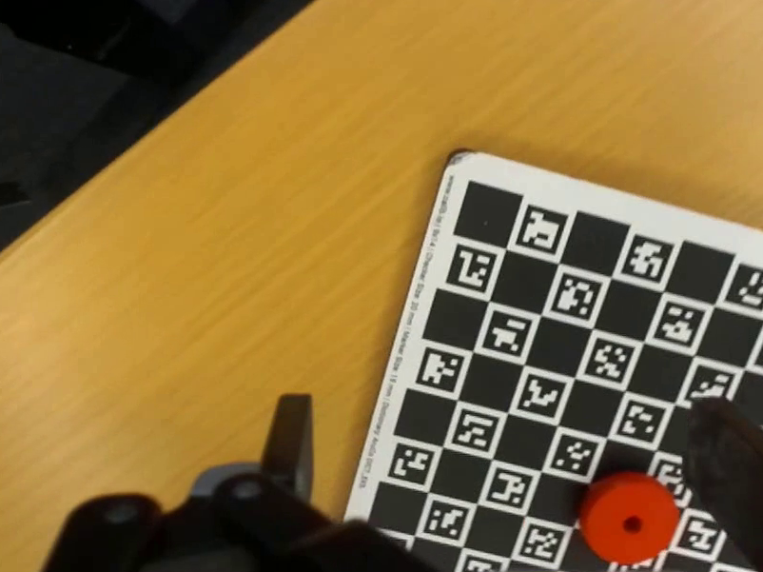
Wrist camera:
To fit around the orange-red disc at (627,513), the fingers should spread 1.5 inches.
